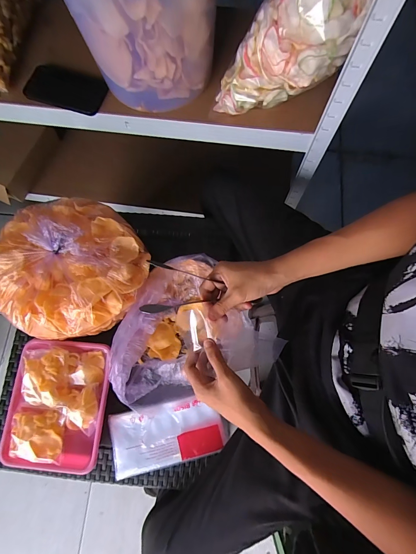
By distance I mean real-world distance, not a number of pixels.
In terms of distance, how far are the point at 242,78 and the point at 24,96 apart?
16.92 inches

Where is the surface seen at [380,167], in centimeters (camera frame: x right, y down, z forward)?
(70.2, -44.6, 118.4)

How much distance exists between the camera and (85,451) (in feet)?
1.780

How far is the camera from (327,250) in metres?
0.385

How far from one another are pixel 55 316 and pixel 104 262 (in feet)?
0.410

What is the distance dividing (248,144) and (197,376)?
461 mm

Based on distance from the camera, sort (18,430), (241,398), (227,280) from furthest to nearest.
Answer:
1. (18,430)
2. (227,280)
3. (241,398)

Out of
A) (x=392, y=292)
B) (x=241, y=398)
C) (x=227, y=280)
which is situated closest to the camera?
(x=392, y=292)

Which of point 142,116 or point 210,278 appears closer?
point 210,278

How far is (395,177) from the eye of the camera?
117.5 cm

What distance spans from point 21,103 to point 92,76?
0.511 feet

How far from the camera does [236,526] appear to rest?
428 millimetres

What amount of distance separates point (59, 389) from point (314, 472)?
0.461 meters

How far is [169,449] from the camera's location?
533 mm

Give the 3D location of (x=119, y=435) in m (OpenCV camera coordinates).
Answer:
(-0.166, 0.300, 0.548)

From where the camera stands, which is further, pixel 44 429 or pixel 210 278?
pixel 44 429

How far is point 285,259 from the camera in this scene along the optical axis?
1.300ft

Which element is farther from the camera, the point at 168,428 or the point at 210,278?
the point at 168,428

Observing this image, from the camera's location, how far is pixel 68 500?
0.924 metres

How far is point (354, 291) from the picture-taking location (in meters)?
0.407

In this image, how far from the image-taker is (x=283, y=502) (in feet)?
1.360

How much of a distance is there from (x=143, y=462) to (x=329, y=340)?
1.332 feet

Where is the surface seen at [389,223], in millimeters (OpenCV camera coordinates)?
(226, -66, 362)
